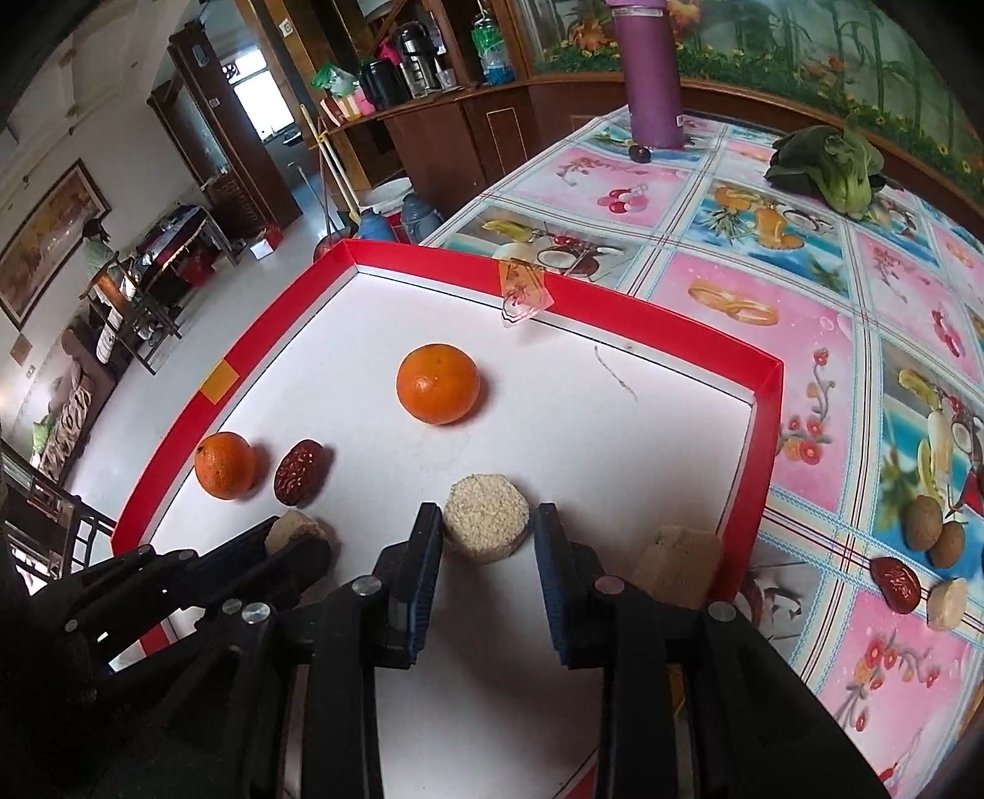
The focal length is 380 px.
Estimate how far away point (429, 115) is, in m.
1.05
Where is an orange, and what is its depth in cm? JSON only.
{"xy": [438, 384], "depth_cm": 14.1}
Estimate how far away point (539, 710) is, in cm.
9.3
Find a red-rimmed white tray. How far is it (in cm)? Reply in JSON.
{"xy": [620, 412], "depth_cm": 14.7}
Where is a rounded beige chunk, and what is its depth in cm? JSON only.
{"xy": [486, 514], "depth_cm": 11.7}
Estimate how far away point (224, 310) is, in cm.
219.1
